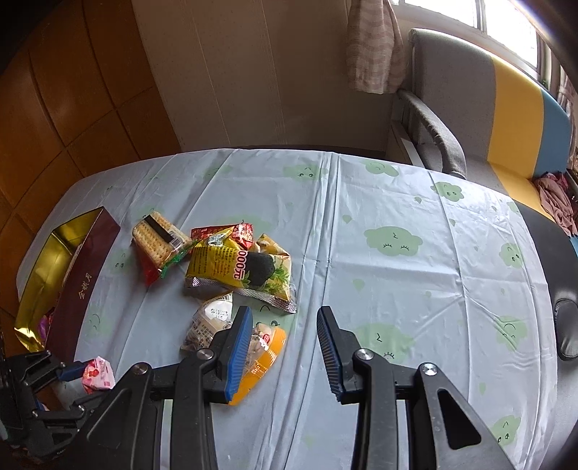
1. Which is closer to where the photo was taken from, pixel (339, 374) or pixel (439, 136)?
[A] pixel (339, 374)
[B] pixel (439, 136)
A
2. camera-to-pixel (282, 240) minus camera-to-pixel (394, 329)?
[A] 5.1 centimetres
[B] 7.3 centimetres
B
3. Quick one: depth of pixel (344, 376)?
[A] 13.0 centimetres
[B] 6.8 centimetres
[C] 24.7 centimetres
B
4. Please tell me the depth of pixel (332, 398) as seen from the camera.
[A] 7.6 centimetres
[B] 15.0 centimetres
B
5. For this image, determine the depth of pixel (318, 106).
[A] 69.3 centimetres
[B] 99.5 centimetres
B
